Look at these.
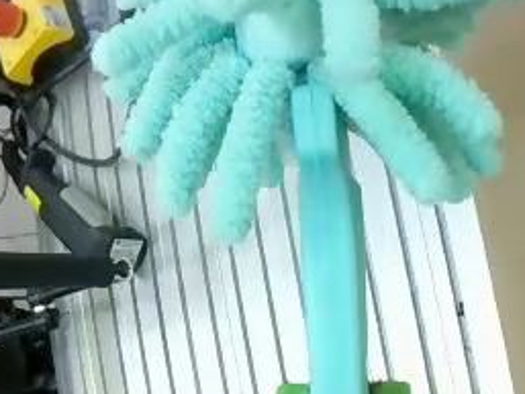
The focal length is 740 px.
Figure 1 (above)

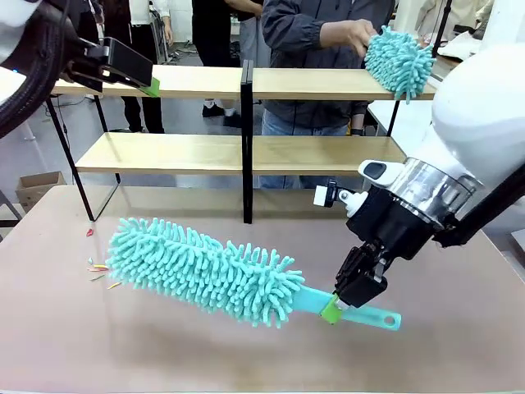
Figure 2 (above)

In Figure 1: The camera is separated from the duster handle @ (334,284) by 11.4 cm.
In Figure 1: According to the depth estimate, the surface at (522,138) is 30.0 cm from the camera.
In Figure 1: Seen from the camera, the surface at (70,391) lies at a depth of 68.6 cm.
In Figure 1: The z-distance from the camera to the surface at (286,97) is 11.1 cm.
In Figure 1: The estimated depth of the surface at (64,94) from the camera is 72.4 cm.
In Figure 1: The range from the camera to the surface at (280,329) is 54.3 cm.
